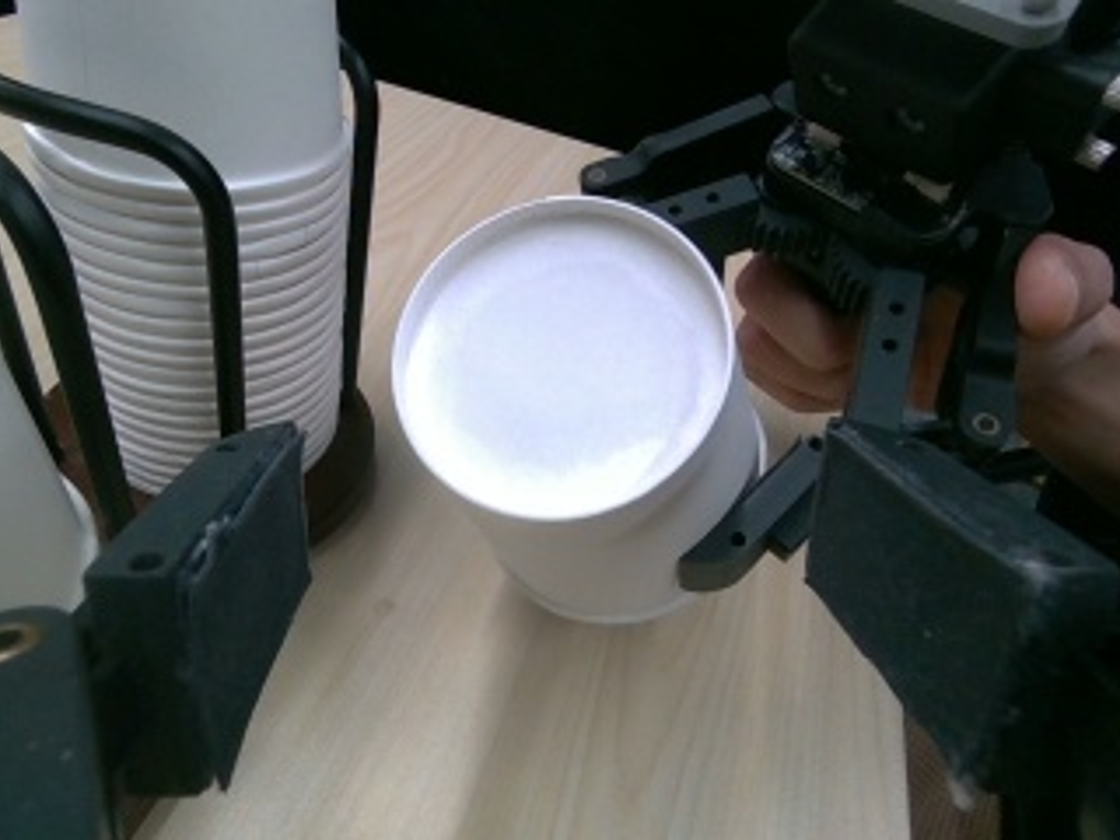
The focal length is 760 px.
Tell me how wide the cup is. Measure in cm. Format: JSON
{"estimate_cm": 5.1}

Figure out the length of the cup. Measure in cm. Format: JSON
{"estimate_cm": 7.4}

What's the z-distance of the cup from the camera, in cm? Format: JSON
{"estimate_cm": 12.0}

